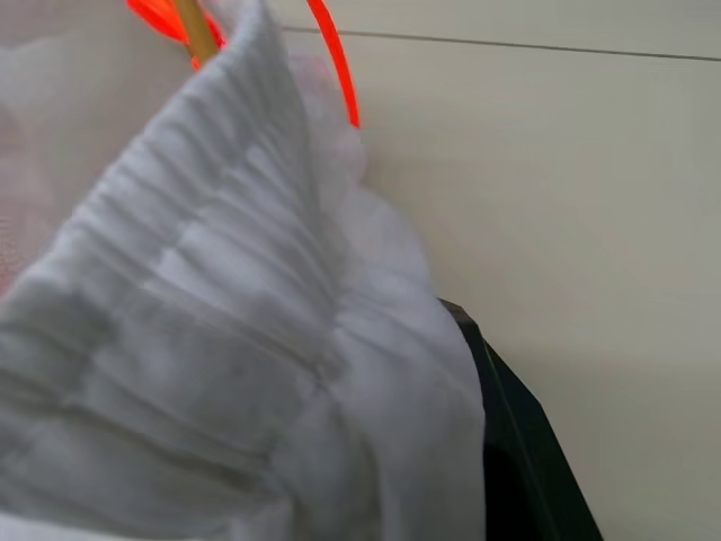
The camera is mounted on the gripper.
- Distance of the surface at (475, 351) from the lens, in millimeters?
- 64 mm
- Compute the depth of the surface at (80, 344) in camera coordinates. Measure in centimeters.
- 6.6 cm
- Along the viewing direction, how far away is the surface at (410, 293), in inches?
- 2.6 in
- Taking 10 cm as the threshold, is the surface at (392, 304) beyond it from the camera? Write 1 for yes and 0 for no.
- 0
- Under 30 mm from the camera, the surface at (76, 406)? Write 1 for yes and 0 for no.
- 0
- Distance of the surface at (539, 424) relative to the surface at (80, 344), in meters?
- 0.068 m
